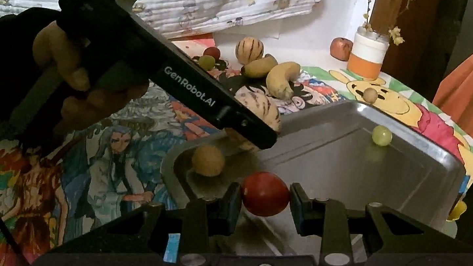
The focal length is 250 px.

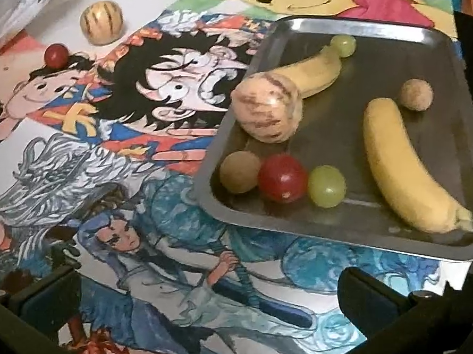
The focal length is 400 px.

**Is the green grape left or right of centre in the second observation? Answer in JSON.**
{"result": "right"}

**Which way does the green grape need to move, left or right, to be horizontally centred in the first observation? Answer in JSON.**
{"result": "left"}

